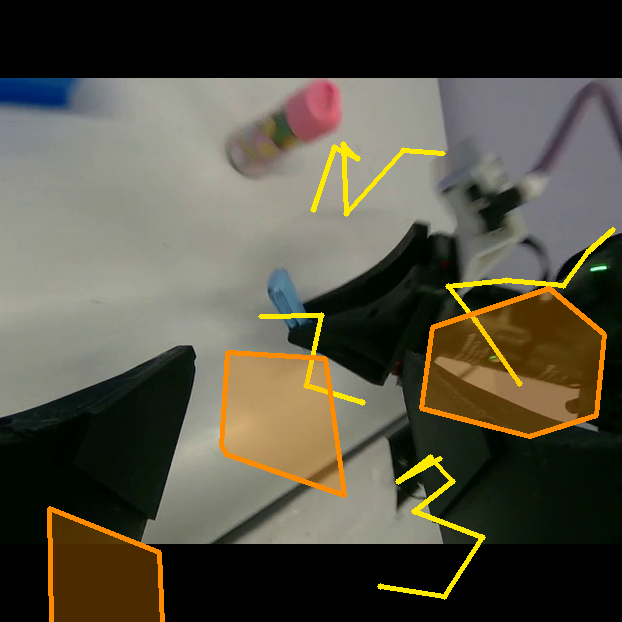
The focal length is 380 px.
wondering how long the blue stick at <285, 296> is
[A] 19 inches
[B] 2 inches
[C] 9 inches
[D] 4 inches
B
